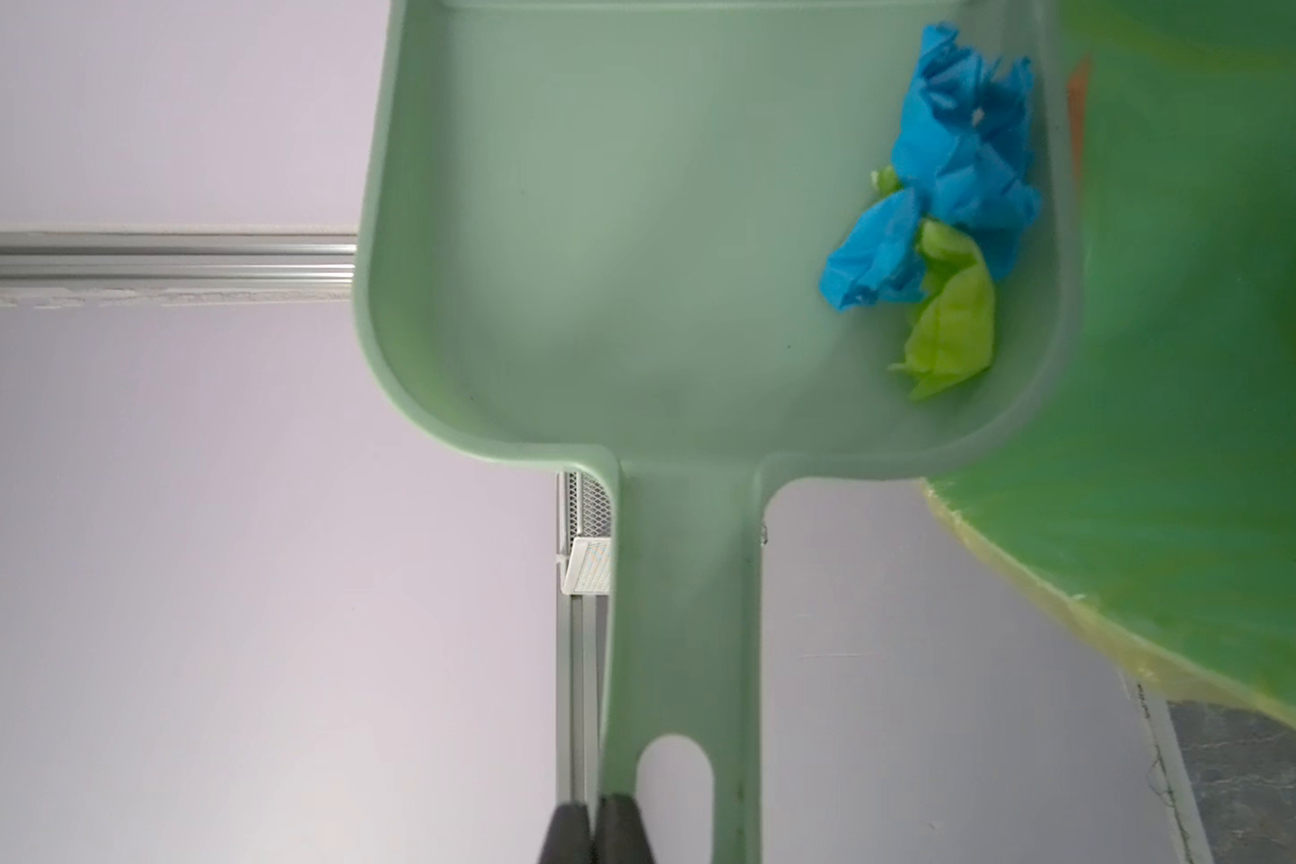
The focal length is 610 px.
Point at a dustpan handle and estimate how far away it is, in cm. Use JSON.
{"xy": [709, 697], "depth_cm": 9.4}
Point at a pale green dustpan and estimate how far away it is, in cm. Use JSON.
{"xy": [637, 121], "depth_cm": 15.2}
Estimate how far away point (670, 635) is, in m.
0.096
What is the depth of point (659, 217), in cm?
14.8
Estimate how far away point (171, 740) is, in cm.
44.4
